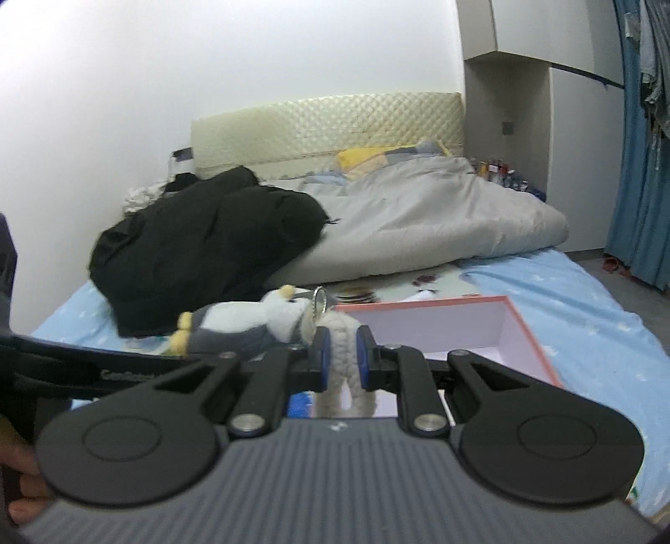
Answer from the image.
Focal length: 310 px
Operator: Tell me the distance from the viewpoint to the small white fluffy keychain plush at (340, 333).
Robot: 5.4 inches
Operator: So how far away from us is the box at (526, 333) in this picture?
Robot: 15.7 inches
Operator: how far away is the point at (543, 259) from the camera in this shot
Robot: 31.7 inches
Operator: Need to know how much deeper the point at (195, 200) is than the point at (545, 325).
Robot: 9.2 inches
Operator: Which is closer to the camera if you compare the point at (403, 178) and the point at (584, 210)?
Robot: the point at (403, 178)
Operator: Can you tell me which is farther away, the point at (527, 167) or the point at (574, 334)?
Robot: the point at (527, 167)
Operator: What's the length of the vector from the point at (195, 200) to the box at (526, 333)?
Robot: 32.4 inches
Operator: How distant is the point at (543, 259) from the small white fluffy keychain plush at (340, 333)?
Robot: 35.9 inches
